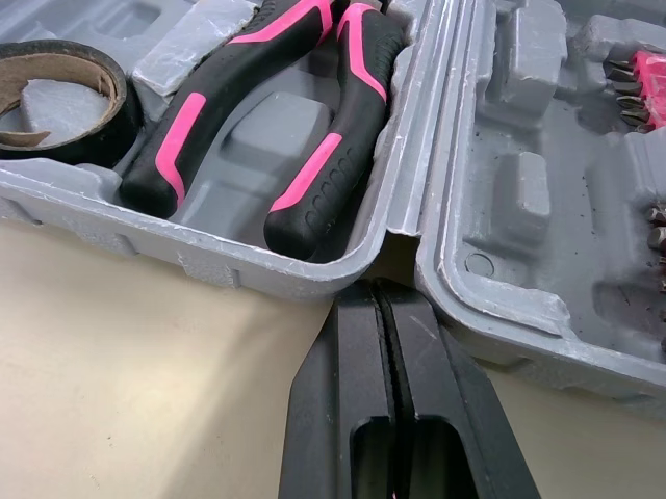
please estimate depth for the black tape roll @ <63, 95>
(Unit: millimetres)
110 mm
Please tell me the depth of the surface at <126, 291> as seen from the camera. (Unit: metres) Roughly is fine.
0.11 m
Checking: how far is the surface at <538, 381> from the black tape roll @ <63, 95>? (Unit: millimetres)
141 mm
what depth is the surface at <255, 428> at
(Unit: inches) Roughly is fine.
4 in
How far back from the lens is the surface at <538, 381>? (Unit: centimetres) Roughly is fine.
9 cm
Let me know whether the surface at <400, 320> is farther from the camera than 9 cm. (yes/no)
No
